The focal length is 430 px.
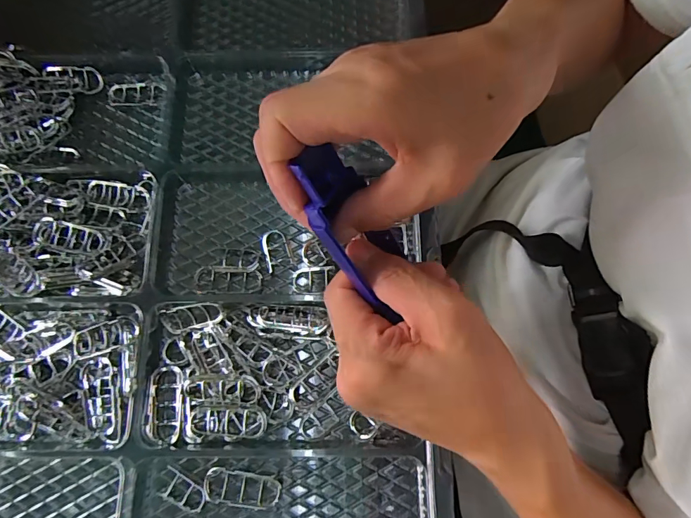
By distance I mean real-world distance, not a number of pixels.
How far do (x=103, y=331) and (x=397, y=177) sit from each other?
25.1 centimetres

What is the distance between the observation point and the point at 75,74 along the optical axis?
0.380 metres

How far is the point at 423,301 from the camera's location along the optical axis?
207 mm

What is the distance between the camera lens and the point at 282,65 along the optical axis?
378mm

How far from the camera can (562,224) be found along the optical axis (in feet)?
1.038

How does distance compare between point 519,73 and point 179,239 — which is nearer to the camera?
point 519,73

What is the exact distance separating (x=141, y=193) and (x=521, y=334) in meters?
0.317

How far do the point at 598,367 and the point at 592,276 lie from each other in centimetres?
6.0

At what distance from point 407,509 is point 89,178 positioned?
351 mm

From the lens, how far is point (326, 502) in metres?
0.299

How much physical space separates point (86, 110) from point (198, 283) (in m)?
0.192

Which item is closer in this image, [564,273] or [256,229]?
[564,273]

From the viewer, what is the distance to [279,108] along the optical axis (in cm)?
17.8

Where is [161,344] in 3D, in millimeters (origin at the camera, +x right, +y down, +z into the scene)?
(-140, 65, 328)

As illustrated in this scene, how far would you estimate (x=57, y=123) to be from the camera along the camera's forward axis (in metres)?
0.366

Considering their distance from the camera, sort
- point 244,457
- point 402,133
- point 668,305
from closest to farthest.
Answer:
point 402,133, point 668,305, point 244,457

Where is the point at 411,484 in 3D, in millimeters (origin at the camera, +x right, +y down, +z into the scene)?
(46, 157, 299)

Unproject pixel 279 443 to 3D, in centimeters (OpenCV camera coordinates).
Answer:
(-4.7, 13.0, 30.5)

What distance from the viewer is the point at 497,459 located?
0.704ft

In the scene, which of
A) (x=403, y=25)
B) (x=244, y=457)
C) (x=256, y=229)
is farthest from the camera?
(x=403, y=25)

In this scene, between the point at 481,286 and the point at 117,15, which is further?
the point at 117,15

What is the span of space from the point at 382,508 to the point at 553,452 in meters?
0.138

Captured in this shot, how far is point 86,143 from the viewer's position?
0.371 m
